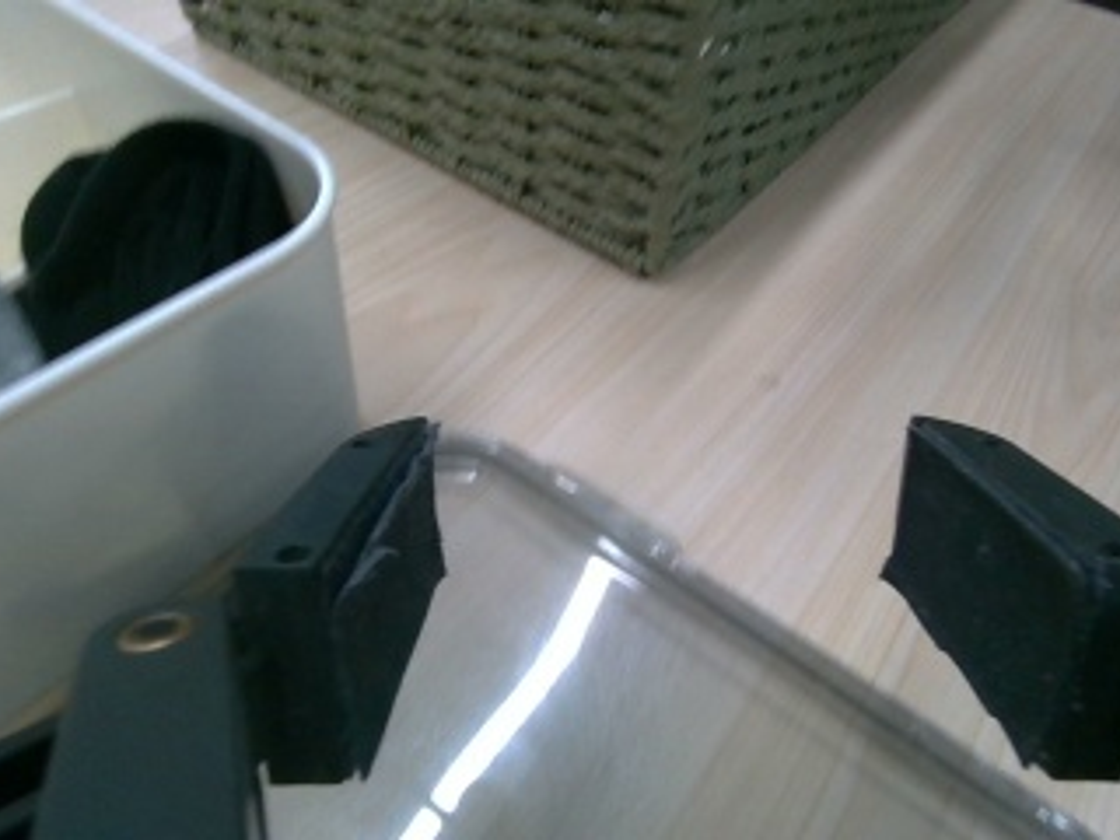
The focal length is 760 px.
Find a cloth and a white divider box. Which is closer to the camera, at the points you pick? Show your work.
Cloth: at (148, 211), depth ≈ 15.3 cm
White divider box: at (50, 509), depth ≈ 12.7 cm
Comparison: 12.7 < 15.3
Answer: white divider box
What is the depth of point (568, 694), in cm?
16.5
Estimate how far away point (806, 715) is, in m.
0.166
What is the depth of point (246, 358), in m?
0.144
